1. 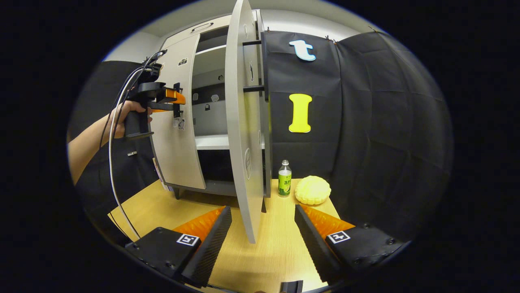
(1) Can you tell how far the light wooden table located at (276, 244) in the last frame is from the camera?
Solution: 30.1 cm
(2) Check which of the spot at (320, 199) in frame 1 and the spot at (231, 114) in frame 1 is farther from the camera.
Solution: the spot at (320, 199) in frame 1
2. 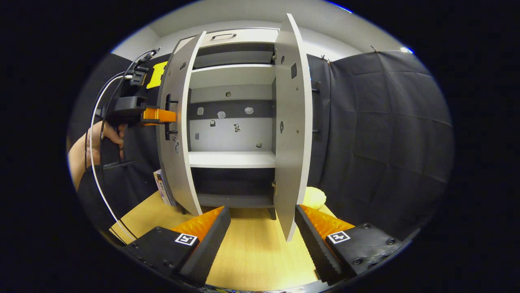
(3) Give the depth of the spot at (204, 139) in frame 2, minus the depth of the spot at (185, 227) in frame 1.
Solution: 58.0 cm
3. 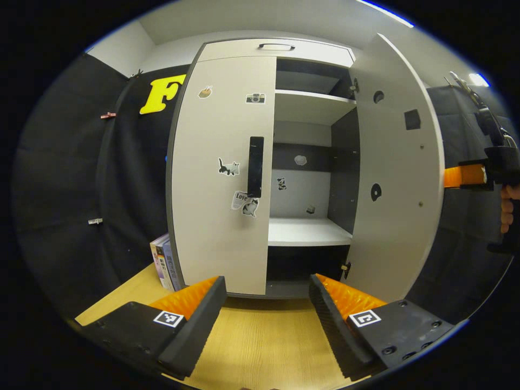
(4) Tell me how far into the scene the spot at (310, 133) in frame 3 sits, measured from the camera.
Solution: 63.3 cm
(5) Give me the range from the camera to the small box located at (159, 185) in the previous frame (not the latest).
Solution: 49.9 cm
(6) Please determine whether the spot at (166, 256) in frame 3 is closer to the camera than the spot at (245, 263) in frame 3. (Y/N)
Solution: N
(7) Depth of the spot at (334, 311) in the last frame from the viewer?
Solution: 7.4 cm
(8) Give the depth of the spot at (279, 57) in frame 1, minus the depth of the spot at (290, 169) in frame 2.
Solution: 23.0 cm
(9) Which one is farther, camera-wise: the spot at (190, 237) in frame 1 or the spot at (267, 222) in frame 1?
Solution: the spot at (267, 222) in frame 1
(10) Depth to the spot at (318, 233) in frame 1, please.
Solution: 7.3 cm
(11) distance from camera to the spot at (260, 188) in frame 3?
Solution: 35.3 cm
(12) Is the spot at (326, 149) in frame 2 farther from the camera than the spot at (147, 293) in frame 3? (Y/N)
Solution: Y
